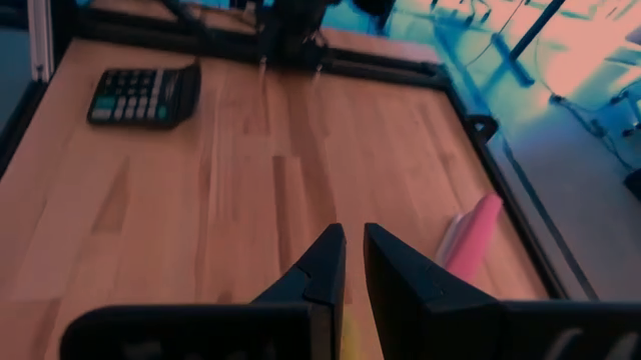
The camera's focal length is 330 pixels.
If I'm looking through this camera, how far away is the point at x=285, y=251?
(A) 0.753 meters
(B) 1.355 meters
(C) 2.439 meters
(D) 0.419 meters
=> D
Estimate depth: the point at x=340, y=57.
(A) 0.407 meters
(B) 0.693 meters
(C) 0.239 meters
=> B
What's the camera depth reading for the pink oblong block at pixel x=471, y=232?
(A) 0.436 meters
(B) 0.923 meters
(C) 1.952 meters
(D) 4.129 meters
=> A
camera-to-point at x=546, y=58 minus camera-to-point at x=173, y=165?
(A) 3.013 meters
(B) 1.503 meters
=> A
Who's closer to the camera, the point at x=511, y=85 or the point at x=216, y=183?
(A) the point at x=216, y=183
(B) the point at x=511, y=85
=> A
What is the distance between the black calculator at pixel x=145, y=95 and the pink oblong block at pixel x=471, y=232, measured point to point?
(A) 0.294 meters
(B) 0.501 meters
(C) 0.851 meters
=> B
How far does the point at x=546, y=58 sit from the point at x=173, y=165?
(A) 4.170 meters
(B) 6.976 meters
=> A
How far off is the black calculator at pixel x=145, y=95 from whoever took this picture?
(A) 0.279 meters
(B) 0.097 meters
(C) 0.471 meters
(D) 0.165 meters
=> C
